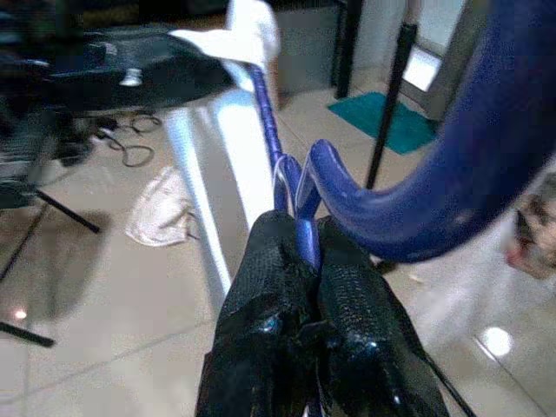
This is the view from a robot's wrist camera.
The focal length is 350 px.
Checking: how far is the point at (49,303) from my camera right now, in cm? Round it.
97
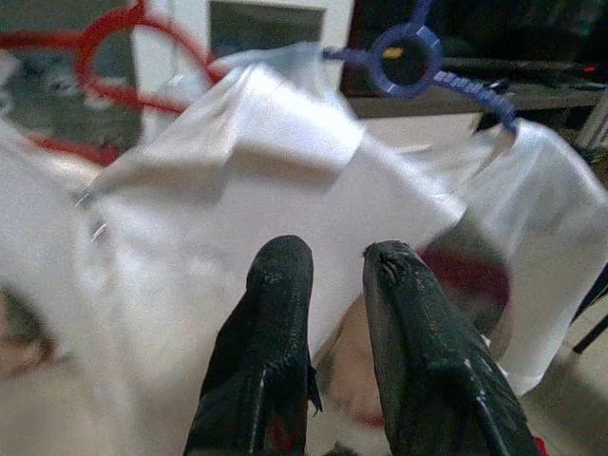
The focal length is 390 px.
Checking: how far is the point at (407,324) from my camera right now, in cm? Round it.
7
